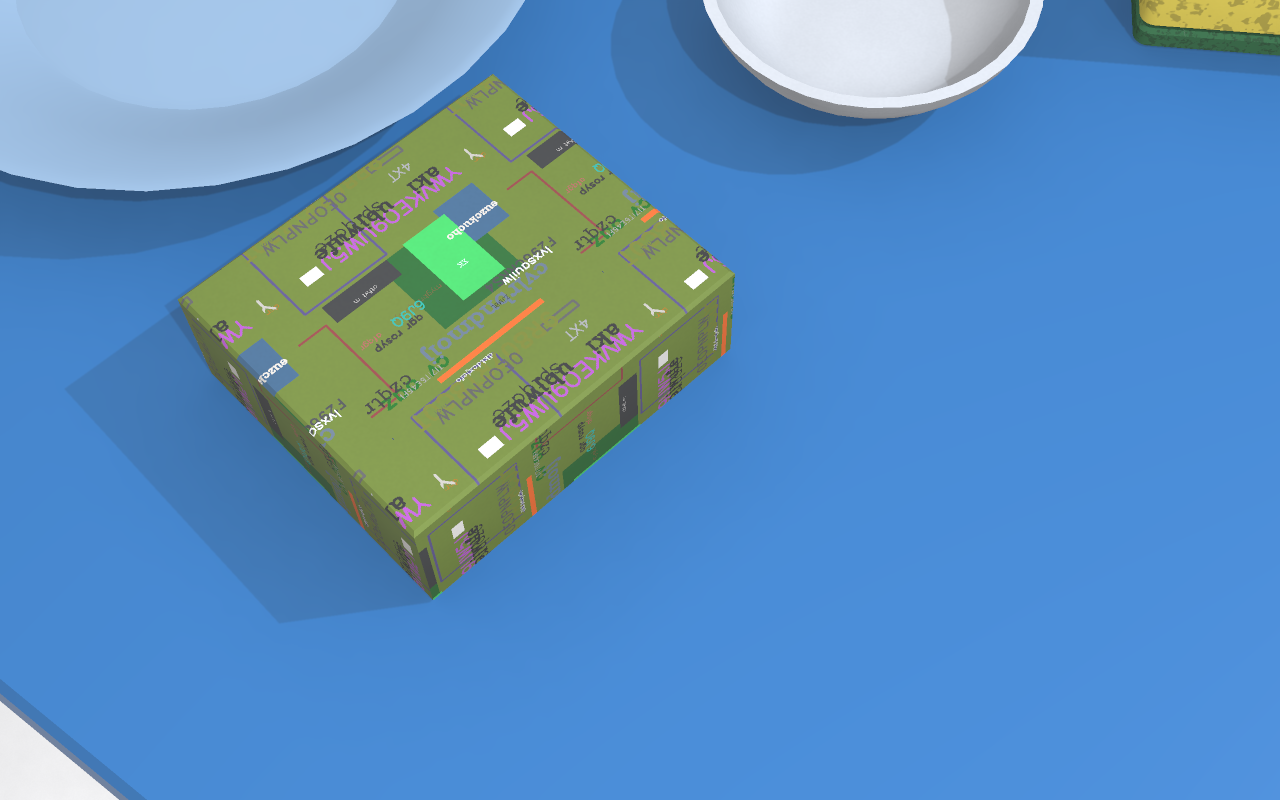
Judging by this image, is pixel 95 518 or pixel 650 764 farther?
pixel 95 518

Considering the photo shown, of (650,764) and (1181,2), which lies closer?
(650,764)

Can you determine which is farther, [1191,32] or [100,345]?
[1191,32]

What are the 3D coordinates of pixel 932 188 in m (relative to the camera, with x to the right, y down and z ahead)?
(0.067, -0.049, 0.383)

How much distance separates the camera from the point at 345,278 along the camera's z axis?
336 mm

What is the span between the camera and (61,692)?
325 millimetres

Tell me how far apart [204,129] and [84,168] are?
3.1 centimetres

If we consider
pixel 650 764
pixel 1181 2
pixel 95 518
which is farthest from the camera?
pixel 1181 2

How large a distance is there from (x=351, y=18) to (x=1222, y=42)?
0.211 metres

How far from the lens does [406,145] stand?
1.159 feet

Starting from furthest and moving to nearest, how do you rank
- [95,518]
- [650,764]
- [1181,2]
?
1. [1181,2]
2. [95,518]
3. [650,764]

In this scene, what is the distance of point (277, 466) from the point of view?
349 millimetres

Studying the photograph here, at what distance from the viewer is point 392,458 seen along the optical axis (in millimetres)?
315

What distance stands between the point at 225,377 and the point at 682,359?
0.096m

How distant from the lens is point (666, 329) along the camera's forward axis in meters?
0.330

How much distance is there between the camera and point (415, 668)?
1.070ft

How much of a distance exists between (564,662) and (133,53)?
189 mm

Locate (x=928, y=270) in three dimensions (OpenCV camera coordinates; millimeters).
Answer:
(65, -29, 372)

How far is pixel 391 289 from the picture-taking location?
1.099ft

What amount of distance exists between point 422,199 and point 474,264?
0.067ft

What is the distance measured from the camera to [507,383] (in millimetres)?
323

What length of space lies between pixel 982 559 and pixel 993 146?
0.107m

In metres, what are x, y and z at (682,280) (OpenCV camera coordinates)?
(0.009, -0.024, 0.335)
